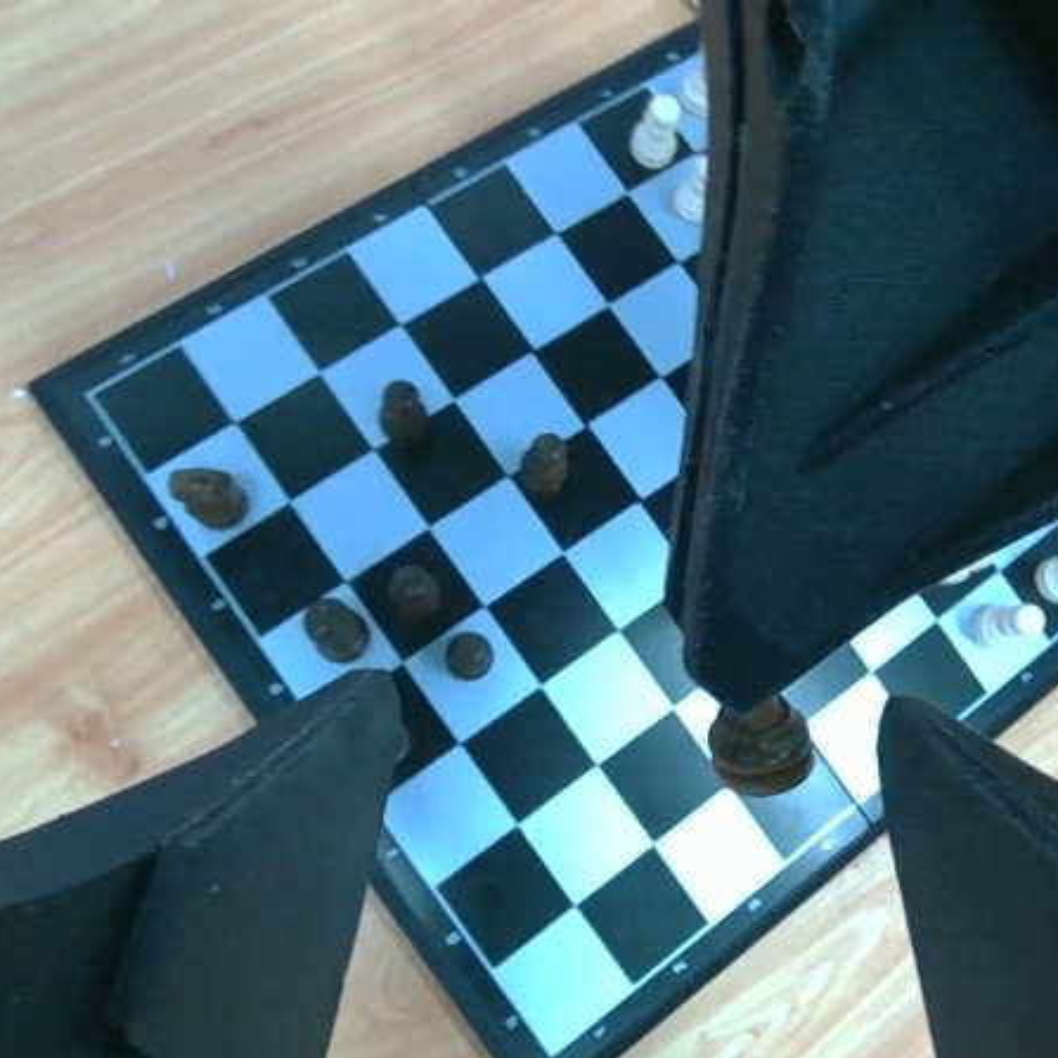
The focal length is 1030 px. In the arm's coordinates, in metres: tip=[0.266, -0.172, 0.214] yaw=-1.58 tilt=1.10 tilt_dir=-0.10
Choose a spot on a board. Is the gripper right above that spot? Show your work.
Board: pixel (588, 876)
Where the gripper would land: (539, 757)
Gap right in the picture: about 0.017 m
Gap up in the picture: about -0.038 m
Picture right, in the arm's axes = (cos(yaw), sin(yaw)) = (cos(-1.58), sin(-1.58)) = (-0.009, -1.000)
Picture up, in the arm's axes = (-sin(yaw), cos(yaw)) = (1.000, -0.009)
Move = gap right * picture right + gap up * picture up = 0.017 * (-0.009, -1.000) + (-0.038) * (1.000, -0.009) = (-0.038, -0.017) m
Goal = tip + move = (0.266, -0.172) + (-0.038, -0.017) = (0.228, -0.189) m
Distance to move = sqrt((-0.038)^2 + (-0.017)^2) = 0.042 m
Lined up (within 0.02 m)? 0.042 >= 0.02, so no
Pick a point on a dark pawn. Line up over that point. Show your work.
Dark pawn: pixel (204, 491)
Where the gripper would land: (539, 757)
Gap right in the picture: about -0.101 m
Gap up in the picture: about 0.070 m
Picture right, in the arm's axes = (cos(yaw), sin(yaw)) = (cos(-1.58), sin(-1.58)) = (-0.009, -1.000)
Picture up, in the arm's axes = (-sin(yaw), cos(yaw)) = (1.000, -0.009)
Move = gap right * picture right + gap up * picture up = -0.101 * (-0.009, -1.000) + 0.070 * (1.000, -0.009) = (0.071, 0.100) m
Goal = tip + move = (0.266, -0.172) + (0.071, 0.100) = (0.337, -0.072) m
Distance to move = sqrt(0.071^2 + 0.100^2) = 0.123 m
Lined up before moving (within 0.02 m)? 0.123 >= 0.02, so no
